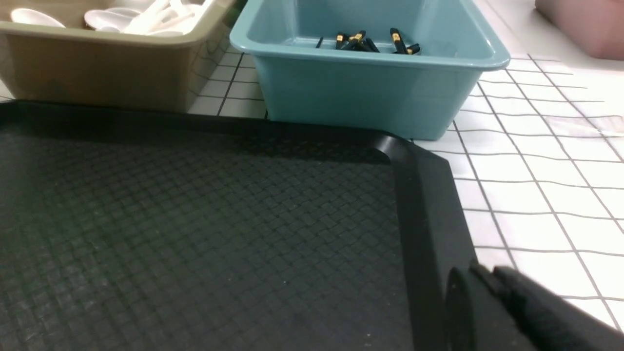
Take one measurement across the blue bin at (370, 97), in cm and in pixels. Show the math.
Real span ≈ 18.8 cm
Edge pixels: (256, 70), (495, 70)
Span in pixels = 495 - 256 = 239 px
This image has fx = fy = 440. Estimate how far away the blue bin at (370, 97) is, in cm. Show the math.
Distance from the camera = focal length · real span / span in pixels = 440 · 18.8 / 239 = 34.6 cm
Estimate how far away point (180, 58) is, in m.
0.372
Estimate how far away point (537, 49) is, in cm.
62.3
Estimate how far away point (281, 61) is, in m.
0.352
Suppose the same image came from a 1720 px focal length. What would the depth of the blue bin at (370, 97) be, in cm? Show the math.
Distance from the camera = focal length · real span / span in pixels = 1720 · 18.8 / 239 = 135.3 cm
